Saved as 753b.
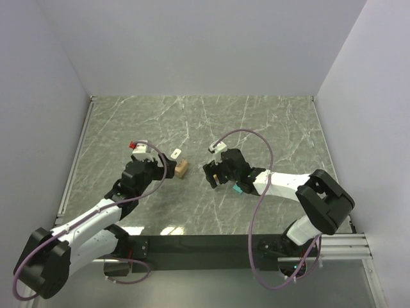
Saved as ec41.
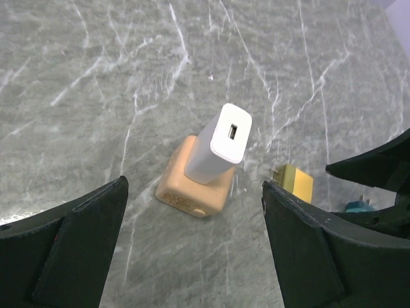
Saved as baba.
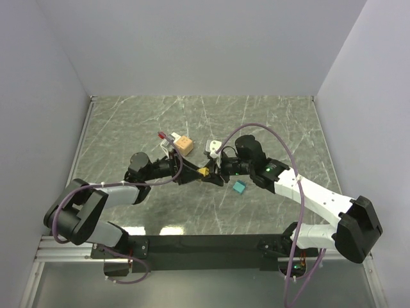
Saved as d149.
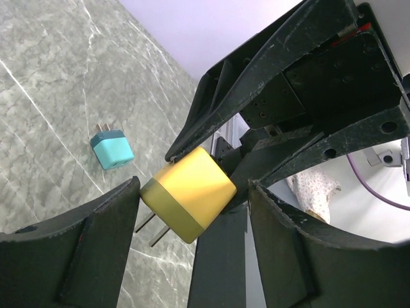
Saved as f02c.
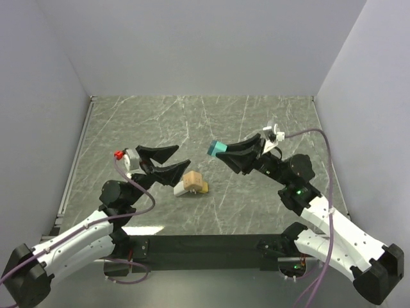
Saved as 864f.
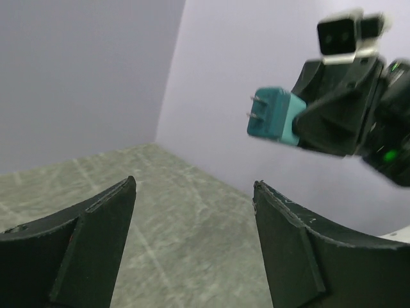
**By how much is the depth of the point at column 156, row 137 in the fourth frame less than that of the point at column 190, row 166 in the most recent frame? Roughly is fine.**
46 centimetres

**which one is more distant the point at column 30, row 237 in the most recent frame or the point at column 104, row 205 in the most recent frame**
the point at column 104, row 205 in the most recent frame

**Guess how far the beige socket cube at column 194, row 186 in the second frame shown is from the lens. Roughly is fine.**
22 centimetres

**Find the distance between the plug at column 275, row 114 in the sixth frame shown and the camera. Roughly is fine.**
19 centimetres

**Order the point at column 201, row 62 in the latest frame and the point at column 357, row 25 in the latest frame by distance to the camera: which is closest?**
the point at column 357, row 25 in the latest frame

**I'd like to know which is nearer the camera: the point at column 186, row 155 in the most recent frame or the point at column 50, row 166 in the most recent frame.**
the point at column 50, row 166 in the most recent frame

